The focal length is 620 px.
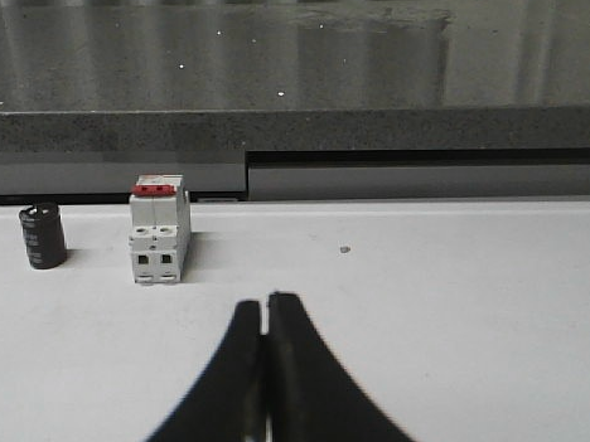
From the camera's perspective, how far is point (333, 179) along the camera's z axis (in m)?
0.60

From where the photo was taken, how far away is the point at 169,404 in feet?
1.22

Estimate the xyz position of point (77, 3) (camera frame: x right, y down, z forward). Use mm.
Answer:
(-371, -371, 1023)

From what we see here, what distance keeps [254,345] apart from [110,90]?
0.56 meters

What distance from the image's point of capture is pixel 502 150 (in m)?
0.60

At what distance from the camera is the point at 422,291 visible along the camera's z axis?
473 mm

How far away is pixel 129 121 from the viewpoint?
1.786ft

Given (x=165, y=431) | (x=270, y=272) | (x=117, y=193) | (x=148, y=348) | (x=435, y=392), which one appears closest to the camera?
(x=165, y=431)

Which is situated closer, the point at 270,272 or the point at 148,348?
the point at 148,348

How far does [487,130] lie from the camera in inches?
21.88

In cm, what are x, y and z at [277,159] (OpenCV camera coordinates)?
(-1.6, -6.0, 60.0)

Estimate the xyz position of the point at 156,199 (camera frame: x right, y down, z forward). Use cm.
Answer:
(-10.4, -1.6, 46.1)

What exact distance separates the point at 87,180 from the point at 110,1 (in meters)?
0.59

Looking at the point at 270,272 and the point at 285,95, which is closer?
the point at 270,272

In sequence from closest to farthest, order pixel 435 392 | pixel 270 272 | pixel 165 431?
pixel 165 431
pixel 435 392
pixel 270 272

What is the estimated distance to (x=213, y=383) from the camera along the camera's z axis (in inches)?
3.33

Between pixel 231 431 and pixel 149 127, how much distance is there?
502mm

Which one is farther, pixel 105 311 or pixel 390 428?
pixel 105 311

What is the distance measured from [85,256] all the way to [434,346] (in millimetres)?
288

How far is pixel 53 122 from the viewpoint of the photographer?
543 millimetres

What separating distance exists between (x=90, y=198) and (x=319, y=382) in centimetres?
55.0

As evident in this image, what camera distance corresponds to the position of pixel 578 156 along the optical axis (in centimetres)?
60.3

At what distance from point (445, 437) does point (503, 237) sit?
24.1 centimetres
